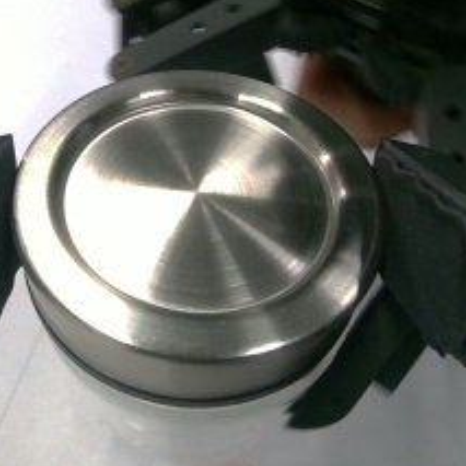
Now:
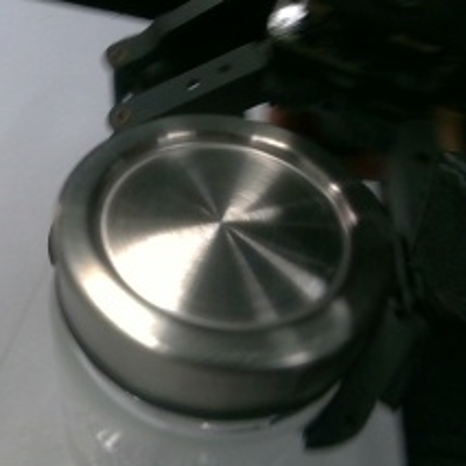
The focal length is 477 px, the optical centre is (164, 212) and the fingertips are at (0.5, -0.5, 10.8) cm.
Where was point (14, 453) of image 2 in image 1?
[54, 427]
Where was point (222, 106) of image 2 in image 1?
[238, 48]
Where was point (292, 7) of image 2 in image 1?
out of view
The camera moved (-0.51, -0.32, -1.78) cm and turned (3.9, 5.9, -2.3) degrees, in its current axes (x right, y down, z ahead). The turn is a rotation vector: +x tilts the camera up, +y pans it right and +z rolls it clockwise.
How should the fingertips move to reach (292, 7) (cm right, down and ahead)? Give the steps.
In image 1: out of view, so can't triangulate
Depth by eye ~ 13.0 cm
Right of the camera = (x - centre x) * depth / focal length = (292 - 164) * 13.0 / 477 = 3.5 cm
Down from the camera = (y - centre y) * depth / focal length = (7 - 212) * 13.0 / 477 = -5.6 cm
From the fingertips = (right, down, depth) - fingertips = (3.5, -5.6, 13.0) - (0.5, -0.5, 10.8) = (3.0, -5.1, 2.2) cm
Would the fingertips close on that exact spot? no
